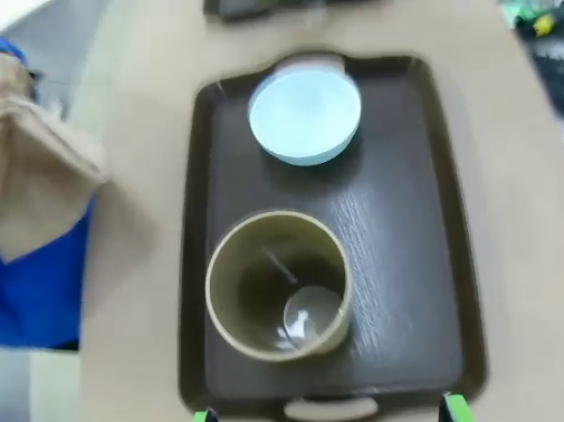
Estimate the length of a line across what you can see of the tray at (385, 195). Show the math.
Physical span ≈ 28.6 cm
Edges: (183, 238), (468, 238)
Apparent span = 468 - 183 = 285 px
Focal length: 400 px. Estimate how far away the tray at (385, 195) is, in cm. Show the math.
Distance from the camera = focal length · physical span / apparent span = 400 · 28.6 / 285 = 40.1 cm
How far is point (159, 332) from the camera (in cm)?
41.2
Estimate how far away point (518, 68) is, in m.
0.43
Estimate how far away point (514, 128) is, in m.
0.41
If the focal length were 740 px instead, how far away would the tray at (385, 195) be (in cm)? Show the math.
Distance from the camera = focal length · physical span / apparent span = 740 · 28.6 / 285 = 74.3 cm
